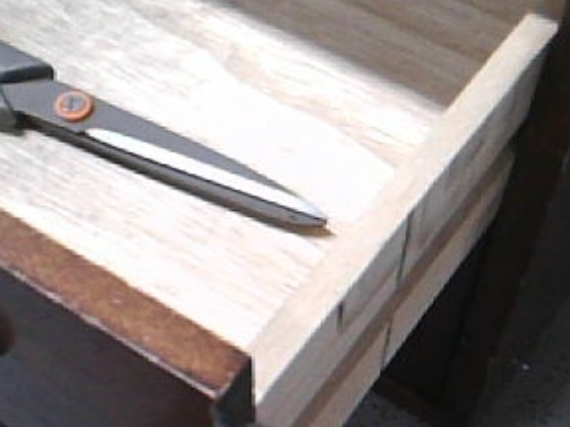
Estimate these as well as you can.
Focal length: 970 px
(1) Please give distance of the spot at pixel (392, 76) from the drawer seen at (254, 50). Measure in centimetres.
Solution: about 4.3 centimetres
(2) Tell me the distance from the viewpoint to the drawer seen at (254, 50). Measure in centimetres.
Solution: about 29.8 centimetres
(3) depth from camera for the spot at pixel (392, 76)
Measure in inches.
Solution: about 11.4 inches
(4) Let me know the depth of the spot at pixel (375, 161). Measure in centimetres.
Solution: about 26.7 centimetres
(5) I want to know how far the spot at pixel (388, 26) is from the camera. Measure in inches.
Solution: about 11.9 inches
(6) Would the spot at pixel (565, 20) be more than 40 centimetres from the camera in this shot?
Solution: no
